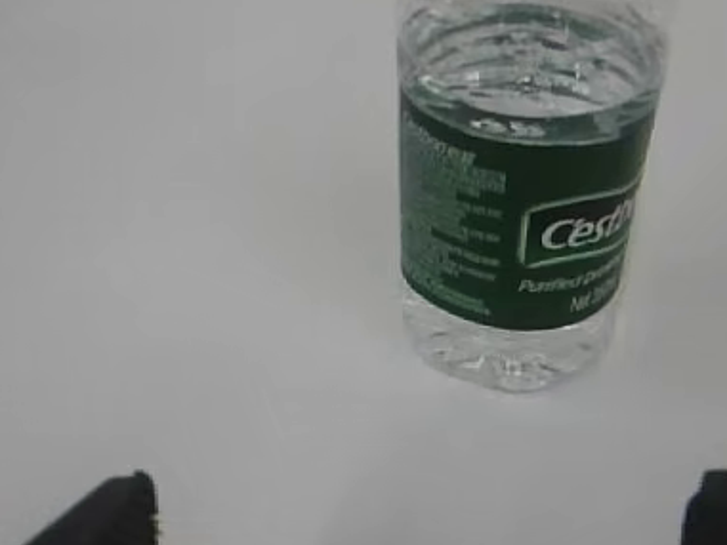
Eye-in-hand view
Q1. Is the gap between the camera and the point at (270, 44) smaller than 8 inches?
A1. no

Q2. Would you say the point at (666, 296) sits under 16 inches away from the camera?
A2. yes

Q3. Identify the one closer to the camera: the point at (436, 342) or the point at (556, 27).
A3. the point at (556, 27)

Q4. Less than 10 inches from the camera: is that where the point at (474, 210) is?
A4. yes

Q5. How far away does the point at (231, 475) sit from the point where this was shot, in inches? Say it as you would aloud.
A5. nine inches

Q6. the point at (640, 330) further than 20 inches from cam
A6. no

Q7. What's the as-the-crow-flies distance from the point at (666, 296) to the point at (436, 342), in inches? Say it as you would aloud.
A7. three inches

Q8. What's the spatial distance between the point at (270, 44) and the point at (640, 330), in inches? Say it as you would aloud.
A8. eight inches

